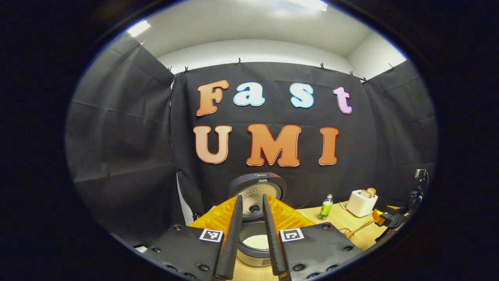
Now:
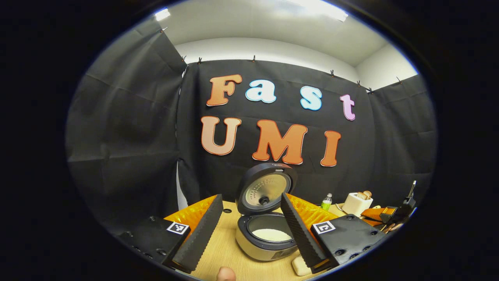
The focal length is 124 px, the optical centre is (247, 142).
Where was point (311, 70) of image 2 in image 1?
[300, 65]
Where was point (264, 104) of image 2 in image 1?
[253, 107]
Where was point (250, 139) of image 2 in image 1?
[243, 145]
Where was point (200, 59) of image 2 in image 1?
[186, 68]
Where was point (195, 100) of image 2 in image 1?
[186, 110]
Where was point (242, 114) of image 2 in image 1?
[232, 120]
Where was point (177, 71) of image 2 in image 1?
[164, 83]
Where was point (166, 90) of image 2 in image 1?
[156, 104]
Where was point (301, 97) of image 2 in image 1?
[292, 96]
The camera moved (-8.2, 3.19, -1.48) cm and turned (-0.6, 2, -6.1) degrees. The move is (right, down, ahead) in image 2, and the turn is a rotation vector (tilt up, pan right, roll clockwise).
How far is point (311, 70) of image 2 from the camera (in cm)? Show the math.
In image 1: (300, 65)
Lens distortion: too large to triangulate
Depth by eye ≈ 83.6 cm
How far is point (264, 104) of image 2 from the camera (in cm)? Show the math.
In image 1: (253, 107)
Lens distortion: too large to triangulate
Depth by eye ≈ 87.1 cm
